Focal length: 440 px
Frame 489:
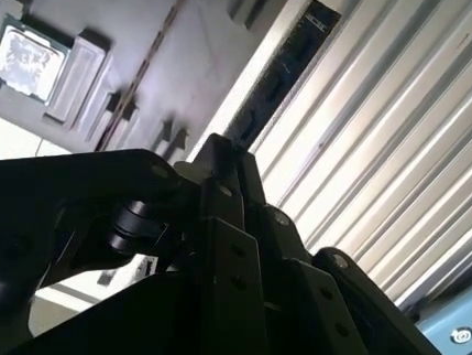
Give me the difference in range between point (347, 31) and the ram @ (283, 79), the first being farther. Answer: Point (347, 31) is farther by 11.7 centimeters.
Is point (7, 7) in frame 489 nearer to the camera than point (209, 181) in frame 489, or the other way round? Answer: Point (209, 181) in frame 489 is the nearer one.
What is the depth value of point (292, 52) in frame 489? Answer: 13.5 centimeters or so.
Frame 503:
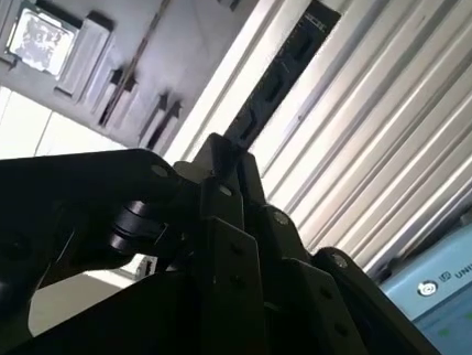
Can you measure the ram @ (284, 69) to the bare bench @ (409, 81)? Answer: It's about 21.5 centimeters.
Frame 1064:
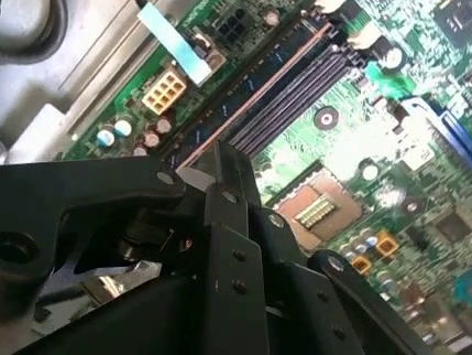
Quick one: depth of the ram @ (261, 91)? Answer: Approximately 16.3 centimeters.
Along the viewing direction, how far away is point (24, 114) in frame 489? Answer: 25.4 centimeters from the camera.
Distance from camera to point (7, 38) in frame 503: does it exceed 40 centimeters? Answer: No
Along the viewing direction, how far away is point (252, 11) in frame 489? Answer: 22.6 centimeters.
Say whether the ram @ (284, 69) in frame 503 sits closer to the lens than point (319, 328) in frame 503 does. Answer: No
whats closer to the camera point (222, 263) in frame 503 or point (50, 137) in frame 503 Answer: point (222, 263) in frame 503
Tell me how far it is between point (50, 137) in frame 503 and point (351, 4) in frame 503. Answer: About 23.2 centimeters.
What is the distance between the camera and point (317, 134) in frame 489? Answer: Maybe 28.6 centimeters.
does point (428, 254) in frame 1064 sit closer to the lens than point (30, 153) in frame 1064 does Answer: No
